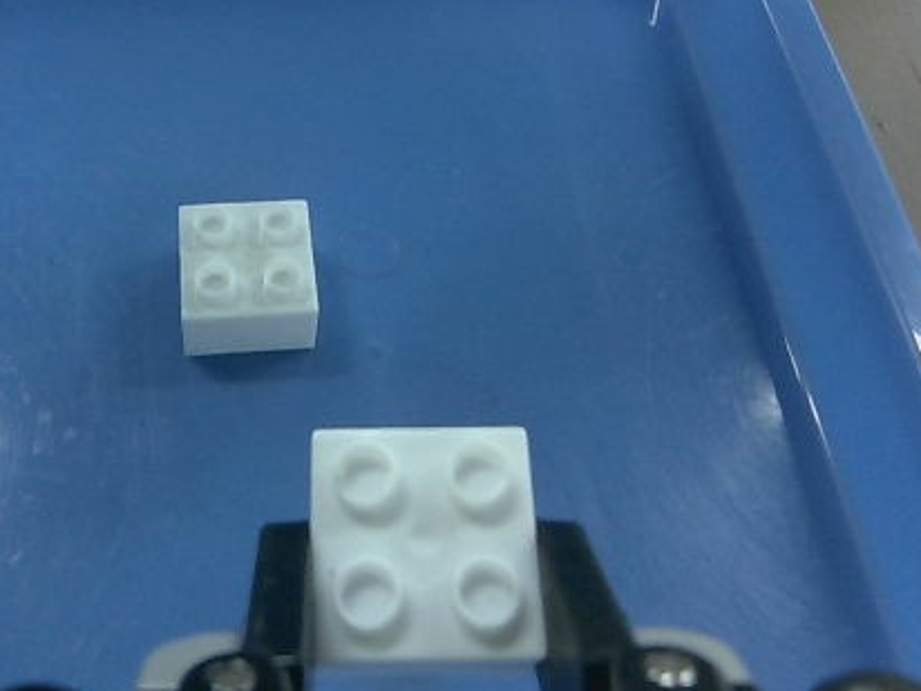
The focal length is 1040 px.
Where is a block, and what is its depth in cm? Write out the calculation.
Pixel: (421, 513)
Endpoints: (424, 430), (429, 665)
Apparent size = sqrt((429 - 424)**2 + (665 - 430)**2) = 235 px
Physical size ~ 3.2 cm
Distance = focal length * physical size / apparent size = 1040 * 3.2 / 235 = 14.2 cm
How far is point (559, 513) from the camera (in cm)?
24.1
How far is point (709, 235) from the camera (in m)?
0.288
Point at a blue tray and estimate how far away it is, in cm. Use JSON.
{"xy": [542, 79], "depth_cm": 31.7}
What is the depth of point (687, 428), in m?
0.255
